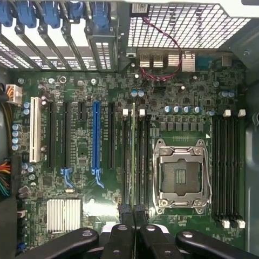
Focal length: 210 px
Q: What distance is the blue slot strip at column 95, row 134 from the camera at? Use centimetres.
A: 28.7 centimetres.
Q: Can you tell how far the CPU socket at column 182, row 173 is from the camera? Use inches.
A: 11.6 inches.
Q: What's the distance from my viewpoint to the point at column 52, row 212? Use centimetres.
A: 27.7 centimetres.
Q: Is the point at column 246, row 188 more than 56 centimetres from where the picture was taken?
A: No.
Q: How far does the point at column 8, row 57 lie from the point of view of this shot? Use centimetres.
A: 23.9 centimetres.
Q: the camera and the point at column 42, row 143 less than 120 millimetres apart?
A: No.
